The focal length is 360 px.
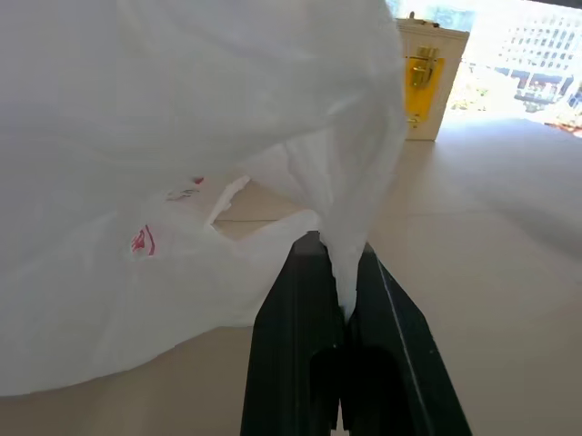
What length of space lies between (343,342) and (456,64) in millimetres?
464

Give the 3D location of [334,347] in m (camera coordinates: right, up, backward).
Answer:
(0.007, -0.021, -0.058)

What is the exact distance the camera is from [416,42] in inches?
15.72

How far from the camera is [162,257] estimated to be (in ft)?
0.57

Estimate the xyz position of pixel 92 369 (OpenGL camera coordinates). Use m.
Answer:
(-0.078, -0.058, -0.138)

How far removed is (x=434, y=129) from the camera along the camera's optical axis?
46.3 cm

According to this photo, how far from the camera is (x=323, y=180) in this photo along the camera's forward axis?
9.1 centimetres

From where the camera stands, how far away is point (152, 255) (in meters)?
0.17

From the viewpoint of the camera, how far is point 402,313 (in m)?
0.06

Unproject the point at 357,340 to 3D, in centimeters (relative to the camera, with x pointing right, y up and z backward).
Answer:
(1.1, -2.0, -6.0)

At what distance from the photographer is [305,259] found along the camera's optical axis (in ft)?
0.24

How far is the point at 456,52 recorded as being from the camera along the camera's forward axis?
42.1cm

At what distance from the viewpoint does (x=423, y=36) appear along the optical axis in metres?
0.40
